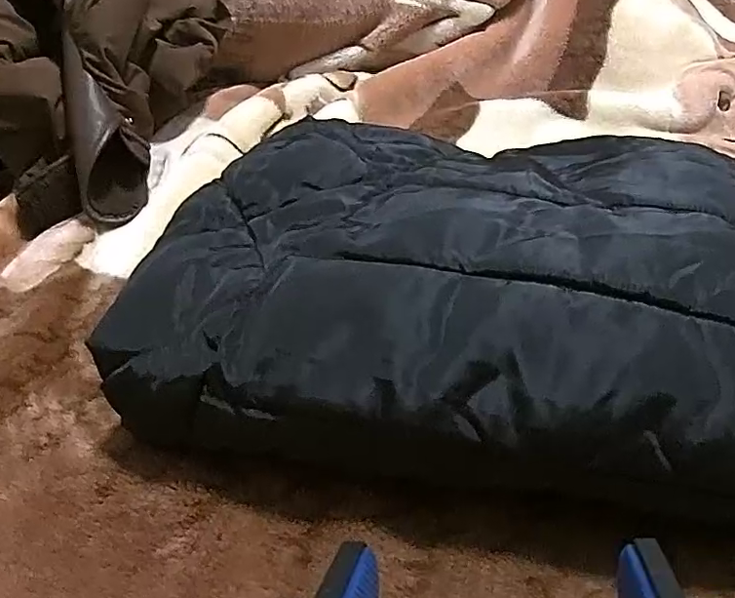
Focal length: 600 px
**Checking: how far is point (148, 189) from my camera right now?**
About 22.6 inches.

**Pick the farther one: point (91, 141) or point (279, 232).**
Point (91, 141).

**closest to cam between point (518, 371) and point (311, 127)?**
Point (518, 371).

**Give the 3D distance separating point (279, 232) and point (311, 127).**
About 5.1 inches.

